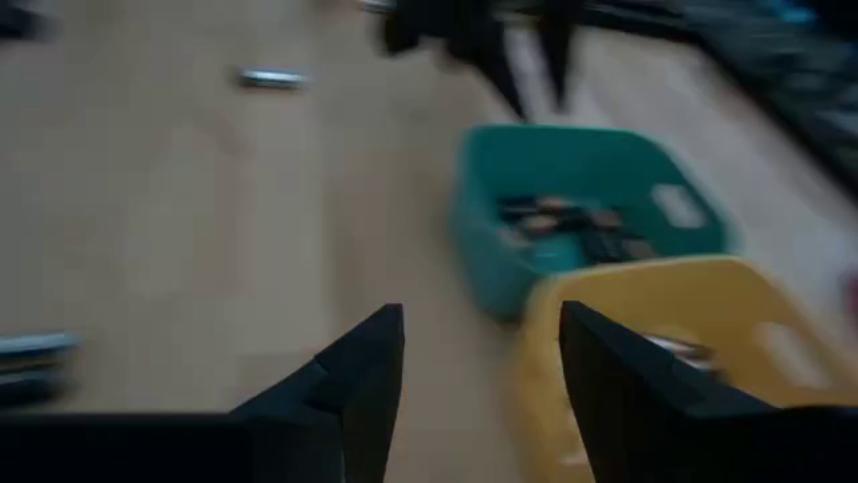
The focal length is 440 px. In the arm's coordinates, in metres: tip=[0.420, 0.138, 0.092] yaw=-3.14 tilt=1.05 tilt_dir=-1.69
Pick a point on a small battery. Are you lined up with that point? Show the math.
Small battery: pixel (255, 78)
Where the gripper would land, going straight down: (404, 436)
Offset right in the picture: about -0.121 m
Offset up in the picture: about 0.230 m
Picture right, in the arm's axes = (cos(yaw), sin(yaw)) = (cos(-3.14), sin(-3.14)) = (-1.000, -0.002)
Picture up, in the arm's axes = (-sin(yaw), cos(yaw)) = (0.002, -1.000)
Move = offset right * picture right + offset up * picture up = -0.121 * (-1.000, -0.002) + 0.230 * (0.002, -1.000) = (0.121, -0.230) m
New position = tip + move = (0.420, 0.138) + (0.121, -0.230) = (0.541, -0.092) m
Length of the move = sqrt(0.121^2 + (-0.230)^2) = 0.260 m
Lined up (within 0.02 m)? 0.260 >= 0.02, so no
